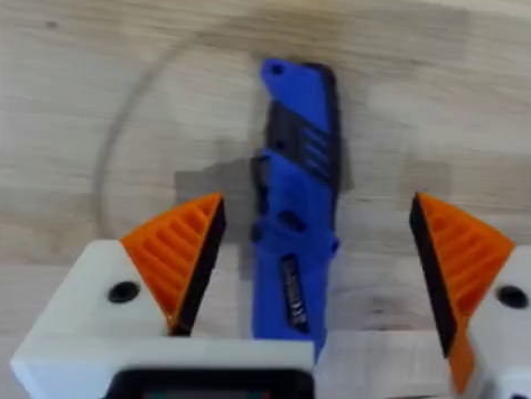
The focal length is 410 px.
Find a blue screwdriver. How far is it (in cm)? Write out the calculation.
Position in the image: (296, 209)
Edge pixels: (257, 208), (335, 210)
Size in the image = sqrt((335 - 257)**2 + (210 - 208)**2) = 78 px
Physical size ~ 4.5 cm
Depth = focal length * physical size / size in the image = 410 * 4.5 / 78 = 23.7 cm
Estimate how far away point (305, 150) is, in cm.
23.1
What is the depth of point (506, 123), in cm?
29.2
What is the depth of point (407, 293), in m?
0.303
